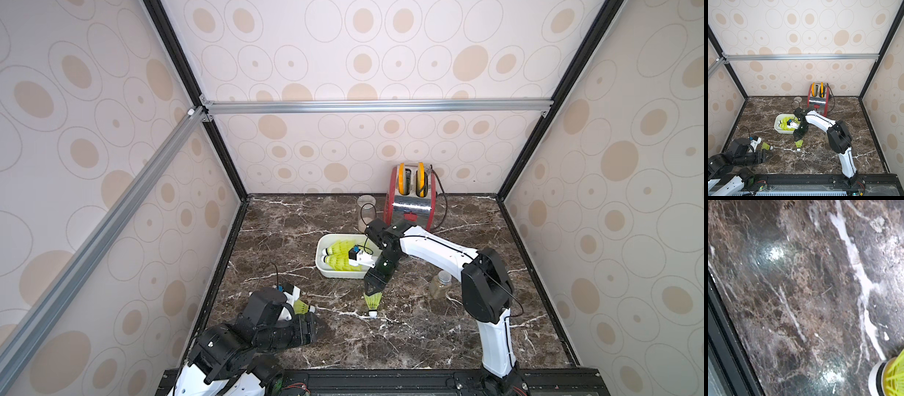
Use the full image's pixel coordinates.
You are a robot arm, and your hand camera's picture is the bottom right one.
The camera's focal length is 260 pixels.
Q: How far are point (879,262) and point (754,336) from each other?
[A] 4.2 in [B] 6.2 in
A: [B] 6.2 in
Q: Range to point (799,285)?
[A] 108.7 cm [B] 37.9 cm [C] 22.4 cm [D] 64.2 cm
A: [C] 22.4 cm
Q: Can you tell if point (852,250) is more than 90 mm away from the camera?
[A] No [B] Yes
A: [B] Yes
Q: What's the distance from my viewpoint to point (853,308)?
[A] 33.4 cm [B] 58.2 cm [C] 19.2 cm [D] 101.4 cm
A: [C] 19.2 cm
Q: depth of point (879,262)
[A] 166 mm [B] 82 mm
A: [A] 166 mm
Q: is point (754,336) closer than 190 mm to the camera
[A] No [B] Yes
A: [A] No
